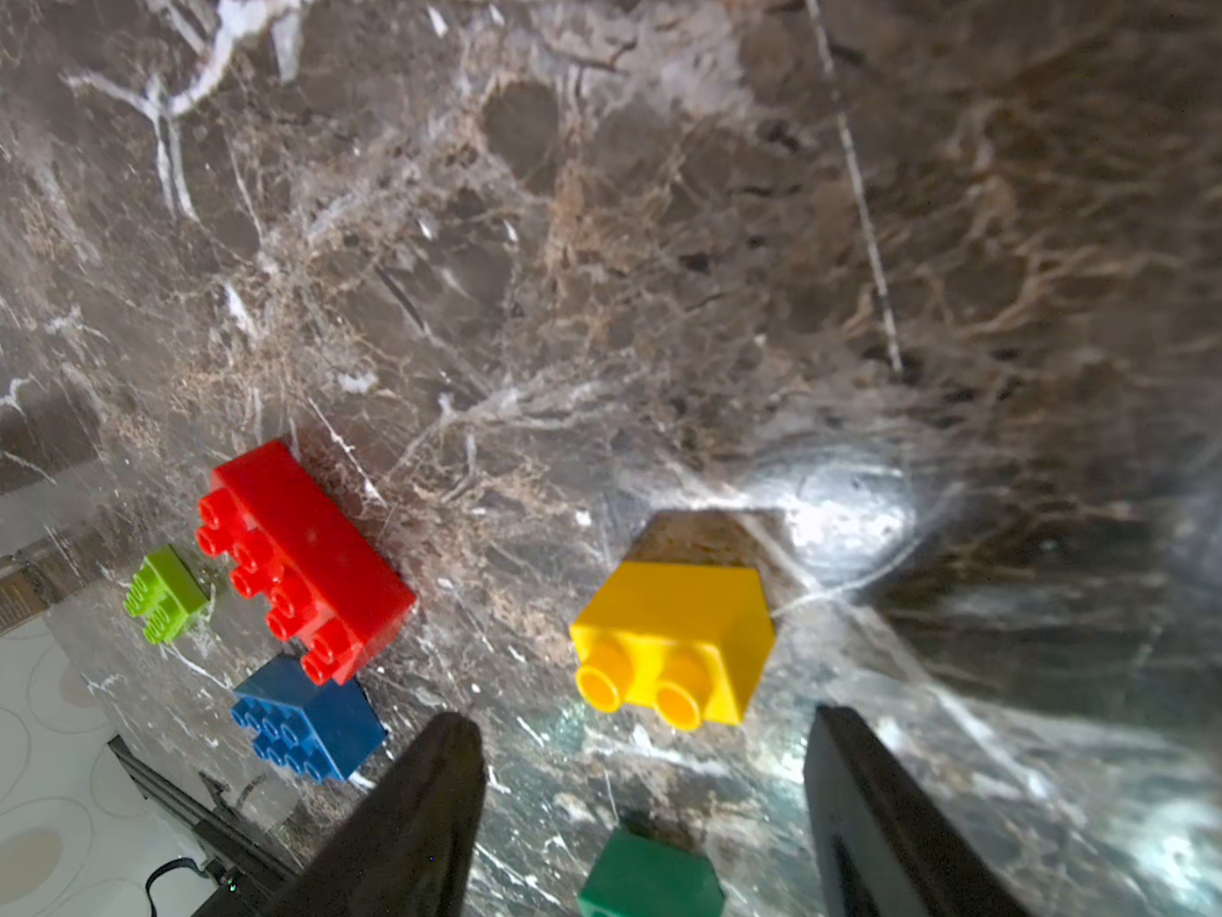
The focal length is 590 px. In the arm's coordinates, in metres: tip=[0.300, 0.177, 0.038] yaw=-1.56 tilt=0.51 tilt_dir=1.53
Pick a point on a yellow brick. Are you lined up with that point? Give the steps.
Yellow brick: at (673, 635)
Spot straight below the gripper: (664, 713)
Offset right in the image: about -0.001 m
Offset up in the image: about 0.011 m
Image right, in the arm's axes = (cos(yaw), sin(yaw)) = (cos(-1.56), sin(-1.56)) = (0.011, -1.000)
Image up, in the arm's axes = (-sin(yaw), cos(yaw)) = (1.000, 0.011)
Move = offset right * image right + offset up * image up = -0.001 * (0.011, -1.000) + 0.011 * (1.000, 0.011) = (0.011, 0.001) m
New position = tip + move = (0.300, 0.177) + (0.011, 0.001) = (0.311, 0.178) m
Distance to move = sqrt(0.011^2 + 0.001^2) = 0.011 m
Lined up (within 0.02 m)? 0.011 < 0.02, so yes
